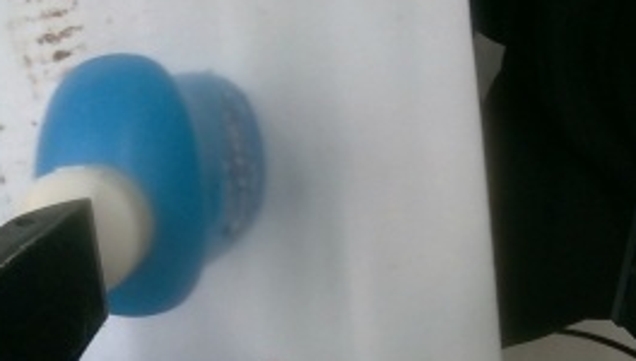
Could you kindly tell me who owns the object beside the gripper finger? Sorry, I can't tell from the photo.
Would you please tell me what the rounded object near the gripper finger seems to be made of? It seems to be made of plastic.
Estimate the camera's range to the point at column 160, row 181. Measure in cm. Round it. 15
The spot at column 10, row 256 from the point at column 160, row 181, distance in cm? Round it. 8
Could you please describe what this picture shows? A blurry close-up shows a rounded blue object with a cream-coloured knob-like part on a pale surface, with a black gripper finger at the lower left and a dark area on the right.
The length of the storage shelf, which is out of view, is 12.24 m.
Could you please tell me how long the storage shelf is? The storage shelf is 12.24 m long.
